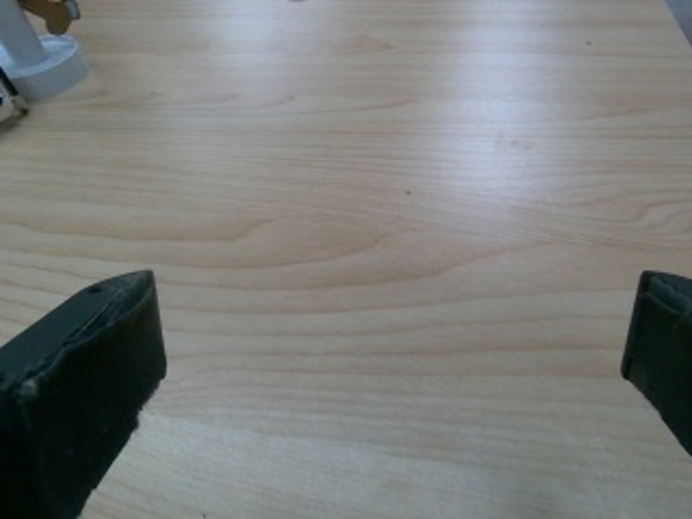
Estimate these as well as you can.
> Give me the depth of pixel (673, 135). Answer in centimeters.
roughly 20.7cm
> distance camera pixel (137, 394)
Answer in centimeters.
roughly 7.8cm
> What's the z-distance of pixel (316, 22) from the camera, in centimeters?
roughly 32.2cm
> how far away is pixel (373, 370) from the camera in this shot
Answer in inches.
roughly 5.7in
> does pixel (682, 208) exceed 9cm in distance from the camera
yes
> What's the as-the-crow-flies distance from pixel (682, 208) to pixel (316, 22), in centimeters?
roughly 25.2cm
